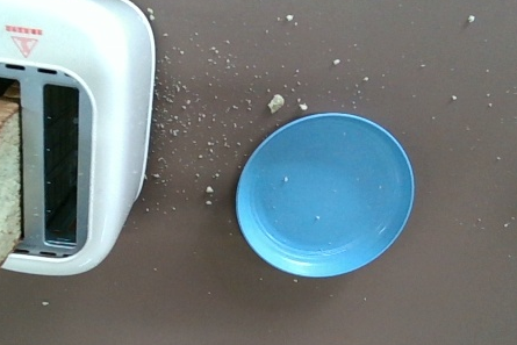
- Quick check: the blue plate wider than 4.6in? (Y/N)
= Y
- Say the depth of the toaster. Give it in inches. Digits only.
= 11.8
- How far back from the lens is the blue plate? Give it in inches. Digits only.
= 20.4
